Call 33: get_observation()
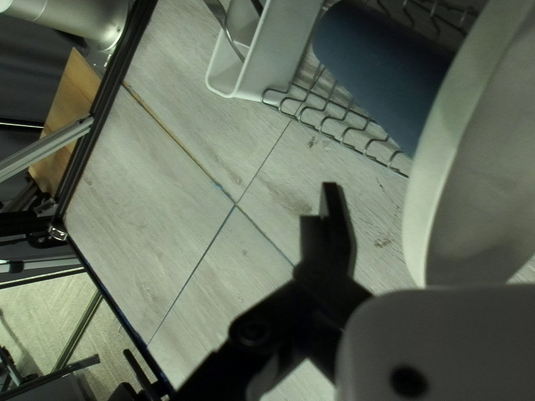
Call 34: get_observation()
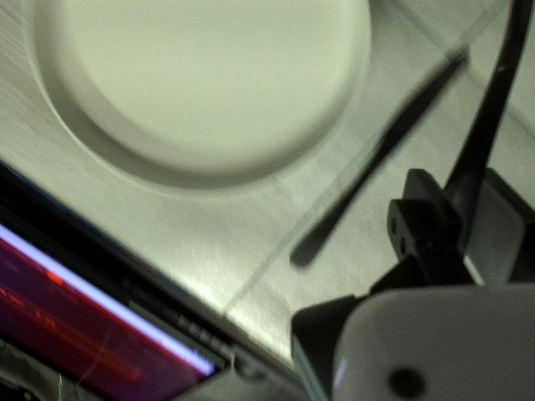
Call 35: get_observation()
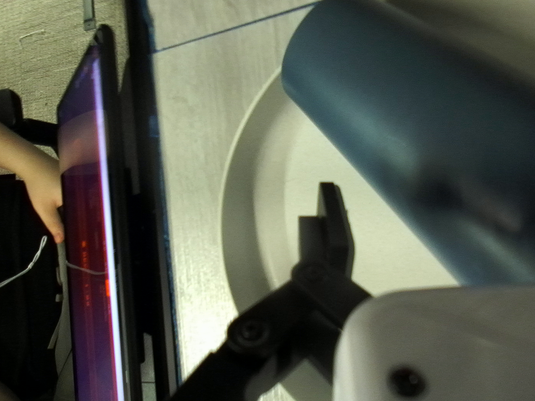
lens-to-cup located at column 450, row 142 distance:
15 cm
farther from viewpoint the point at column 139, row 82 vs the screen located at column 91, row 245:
The screen located at column 91, row 245
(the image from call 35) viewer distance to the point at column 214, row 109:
28 cm
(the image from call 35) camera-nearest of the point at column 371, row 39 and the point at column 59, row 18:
The point at column 371, row 39
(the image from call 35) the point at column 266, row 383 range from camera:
10 cm
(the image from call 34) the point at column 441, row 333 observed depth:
7 cm
